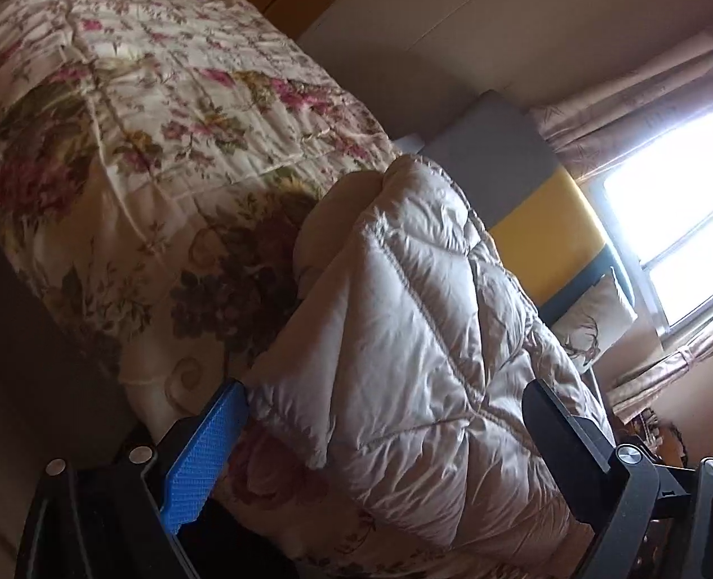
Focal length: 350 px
(1) How far back from the lens is point <480, 116>?
Solution: About 40.2 inches
(2) What's the distance to point <525, 284> from the camera position?
Solution: About 47.8 inches
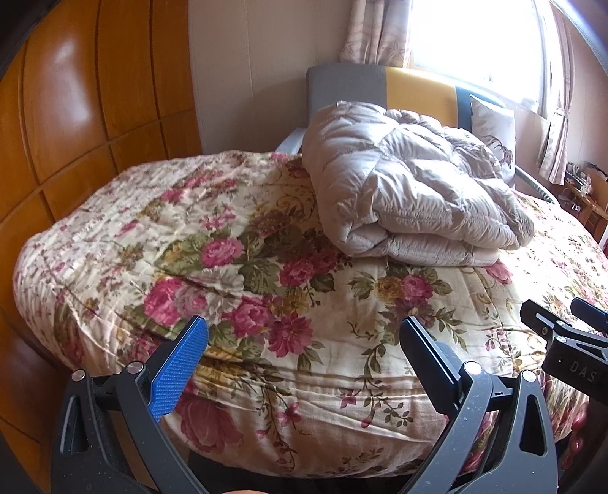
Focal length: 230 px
(3) How far back from the lens is point <452, 321>?
Solution: About 6.6 inches
(4) What's the distance to point <181, 311> from the camera position?
Solution: About 7.2 inches
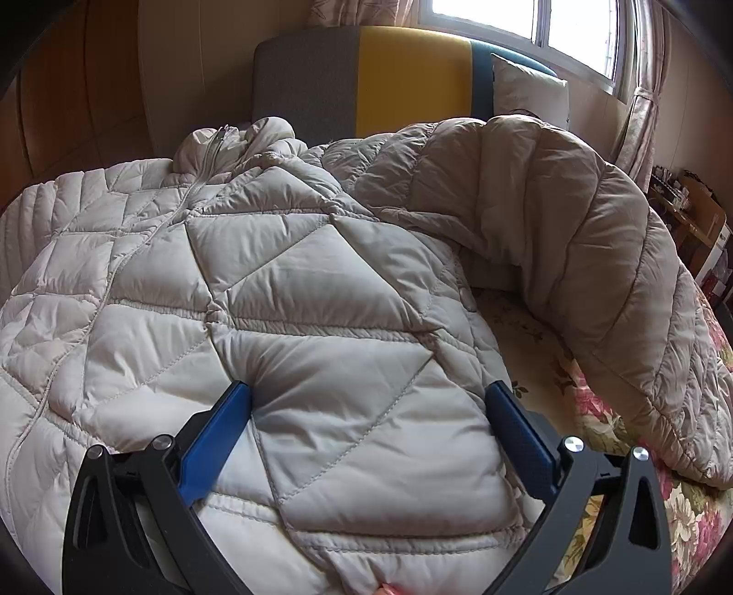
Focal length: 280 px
(5) How far back from the lens is point <358, 117>?
Solution: About 30.8 inches
(6) What's the distance to point <453, 174> from the camera position?
Solution: About 7.2 inches
